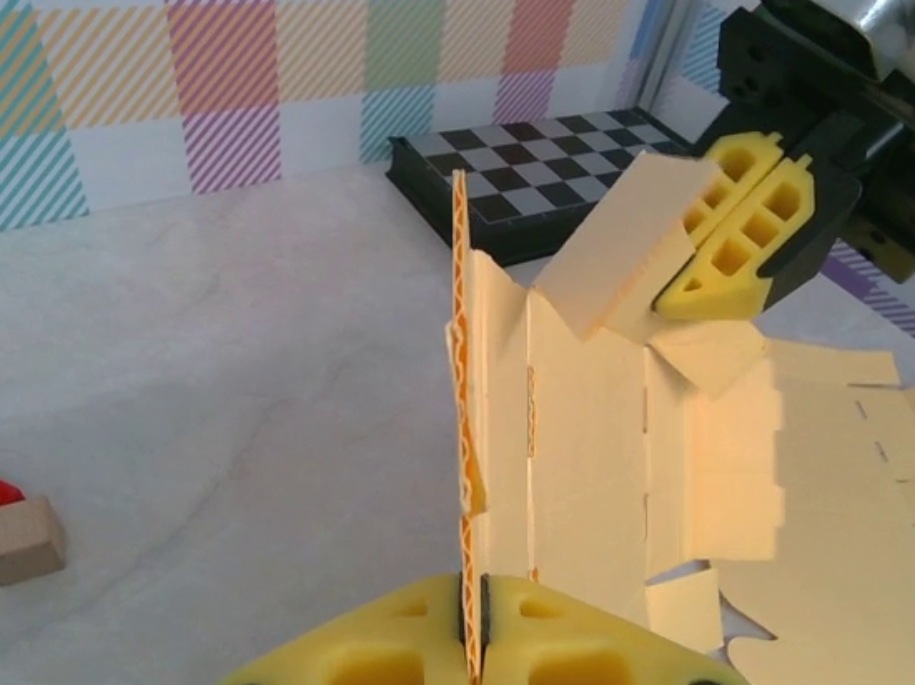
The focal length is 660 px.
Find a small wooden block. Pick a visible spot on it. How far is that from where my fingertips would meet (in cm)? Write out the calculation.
Where the fingertips would meet: pixel (475, 613), depth ~ 9.3 cm
Small wooden block: pixel (22, 537), depth ~ 32.9 cm
Ahead = object depth - fingertip depth = 32.9 - 9.3 = 23.6 cm
Right of the fingertips ~ -22.9 cm
Down from the fingertips ~ 5.2 cm
Distance = sqrt(ahead**2 + right**2 + down**2) = sqrt(23.6**2 + (-22.9)**2 + 5.2**2) = 33.3 cm
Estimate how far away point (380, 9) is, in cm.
59.2
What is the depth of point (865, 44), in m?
0.173
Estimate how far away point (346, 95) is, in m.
0.630
